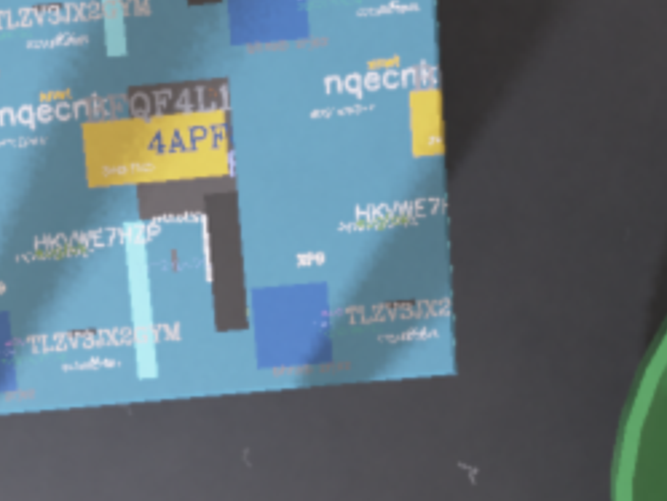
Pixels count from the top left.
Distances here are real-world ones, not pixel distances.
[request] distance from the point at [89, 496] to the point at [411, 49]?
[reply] ~13.4 centimetres
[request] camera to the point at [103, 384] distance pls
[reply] ~15.3 centimetres
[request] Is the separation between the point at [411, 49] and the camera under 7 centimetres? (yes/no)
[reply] no
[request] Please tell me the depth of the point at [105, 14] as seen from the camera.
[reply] ~14.8 centimetres
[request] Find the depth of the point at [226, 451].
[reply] ~23.3 centimetres
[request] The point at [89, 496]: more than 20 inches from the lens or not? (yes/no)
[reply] no
